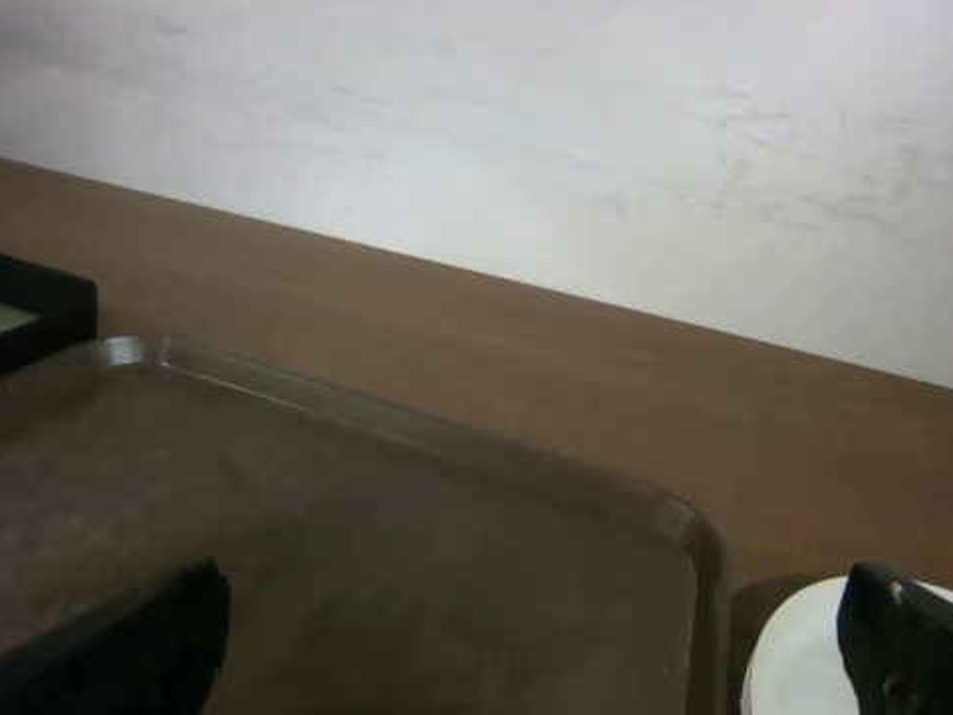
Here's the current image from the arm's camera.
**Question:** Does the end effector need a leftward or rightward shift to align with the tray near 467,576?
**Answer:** Left.

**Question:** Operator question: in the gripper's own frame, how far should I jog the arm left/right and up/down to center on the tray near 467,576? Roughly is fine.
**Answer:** Left: 3 cm / down: 15 cm.

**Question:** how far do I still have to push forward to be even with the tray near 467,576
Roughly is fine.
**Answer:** Approx. 16 cm.

